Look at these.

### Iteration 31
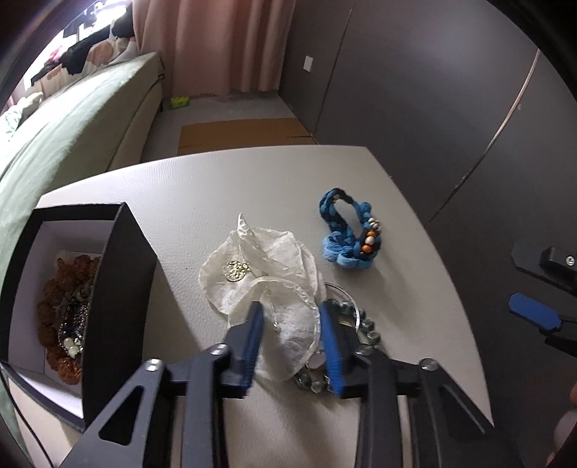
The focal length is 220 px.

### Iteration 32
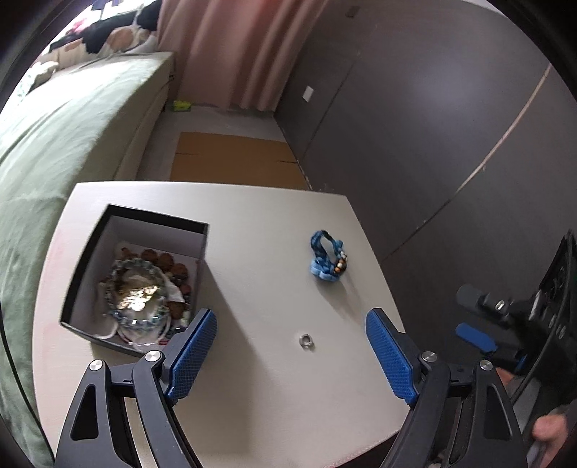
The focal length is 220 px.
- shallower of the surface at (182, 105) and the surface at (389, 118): The surface at (389, 118).
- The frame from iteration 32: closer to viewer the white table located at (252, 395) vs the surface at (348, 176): The white table located at (252, 395).
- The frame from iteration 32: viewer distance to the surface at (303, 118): 113.5 centimetres.
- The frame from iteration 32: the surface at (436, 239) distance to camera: 52.1 centimetres.
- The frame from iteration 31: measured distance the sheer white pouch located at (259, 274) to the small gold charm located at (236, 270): 2.1 centimetres.
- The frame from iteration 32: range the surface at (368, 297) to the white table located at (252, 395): 18.5 centimetres.
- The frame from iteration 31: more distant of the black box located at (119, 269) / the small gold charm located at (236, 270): The small gold charm.
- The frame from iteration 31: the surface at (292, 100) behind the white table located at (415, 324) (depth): 101.8 centimetres.
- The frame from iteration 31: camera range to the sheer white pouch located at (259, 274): 13.2 centimetres.
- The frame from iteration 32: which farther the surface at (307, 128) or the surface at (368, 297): The surface at (307, 128).
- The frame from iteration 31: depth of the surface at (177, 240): 15.0 centimetres.
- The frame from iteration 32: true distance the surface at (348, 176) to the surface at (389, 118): 29.6 centimetres.
